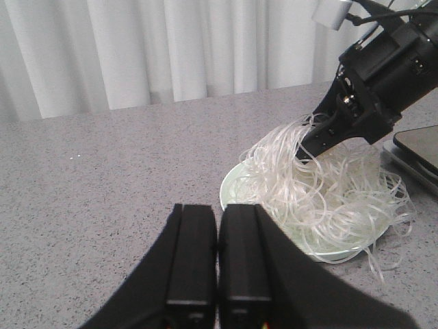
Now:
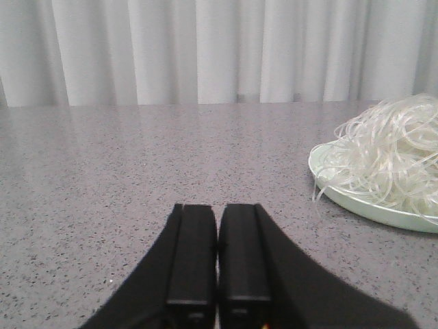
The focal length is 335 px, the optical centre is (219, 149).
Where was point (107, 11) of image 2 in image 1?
out of view
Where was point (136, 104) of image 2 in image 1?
[42, 113]
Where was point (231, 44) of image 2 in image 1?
[137, 43]
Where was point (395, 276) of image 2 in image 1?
hidden
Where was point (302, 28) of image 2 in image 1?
[207, 22]
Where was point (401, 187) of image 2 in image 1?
[294, 213]
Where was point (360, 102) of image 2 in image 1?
[268, 91]
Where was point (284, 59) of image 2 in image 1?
[193, 55]
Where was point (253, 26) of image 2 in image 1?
[157, 22]
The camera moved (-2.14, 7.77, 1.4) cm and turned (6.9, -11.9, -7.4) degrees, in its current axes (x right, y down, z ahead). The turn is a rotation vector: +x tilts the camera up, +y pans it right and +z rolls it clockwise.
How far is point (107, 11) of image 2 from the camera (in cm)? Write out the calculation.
Same point in image 1: out of view, so can't triangulate
Depth by eye ≈ 68.1 cm
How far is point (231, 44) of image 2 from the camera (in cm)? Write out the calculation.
Same point in image 1: (137, 43)
Lens distortion: small
With the camera's turn undone = (137, 43) rotated by (-6.9, 11.9, 7.4) degrees = (220, 83)
Disparity in y = 83 - 44 = 39 px
Pixels from centre = 83 - 149 = -66 px
Depth = (focal length · move down - pixels from centre · move ahead) / disparity = (335 · 7.77 - (-66) · 1.4) / 39 = (2602.95 - (-92.4)) / 39 = 2695.35 / 39 = 69.1 cm
